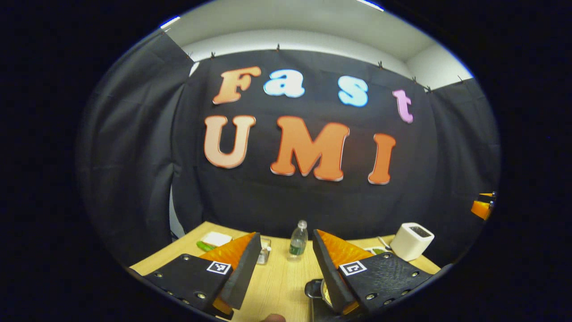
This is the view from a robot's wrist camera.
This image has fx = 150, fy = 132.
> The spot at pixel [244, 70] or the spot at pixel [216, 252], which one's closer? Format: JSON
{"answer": "spot at pixel [216, 252]"}
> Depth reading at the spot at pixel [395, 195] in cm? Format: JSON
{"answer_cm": 48.4}
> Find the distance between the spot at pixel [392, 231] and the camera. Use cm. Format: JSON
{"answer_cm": 50.7}
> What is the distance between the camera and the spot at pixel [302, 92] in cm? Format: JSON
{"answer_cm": 48.0}
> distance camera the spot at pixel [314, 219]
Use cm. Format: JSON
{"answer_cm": 52.1}
